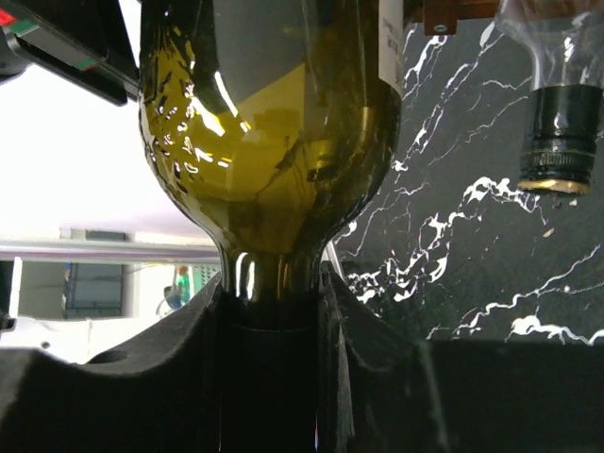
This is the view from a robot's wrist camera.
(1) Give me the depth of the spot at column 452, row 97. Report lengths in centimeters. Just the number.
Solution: 35.4
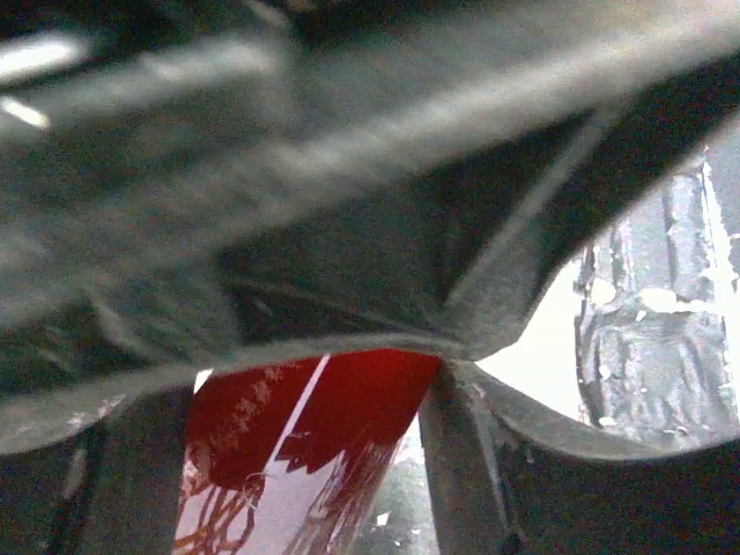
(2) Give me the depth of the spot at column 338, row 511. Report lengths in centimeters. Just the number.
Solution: 12.3
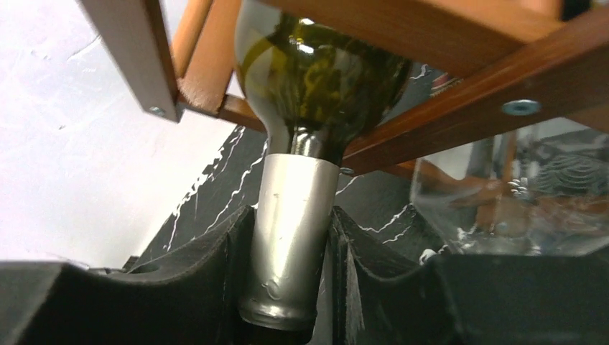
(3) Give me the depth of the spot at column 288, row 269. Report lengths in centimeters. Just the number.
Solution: 10.4
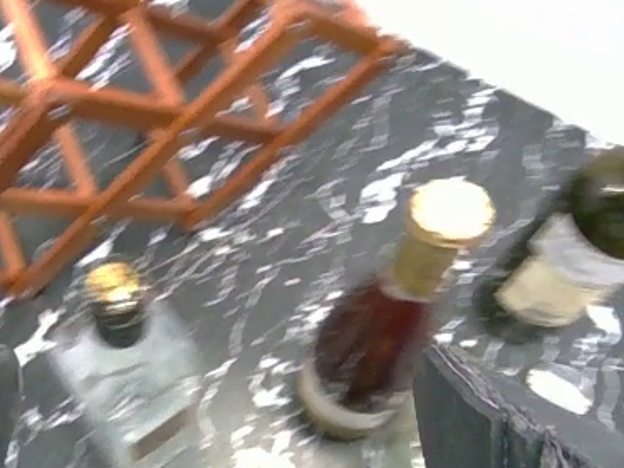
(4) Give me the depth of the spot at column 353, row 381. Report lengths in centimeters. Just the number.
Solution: 45.0
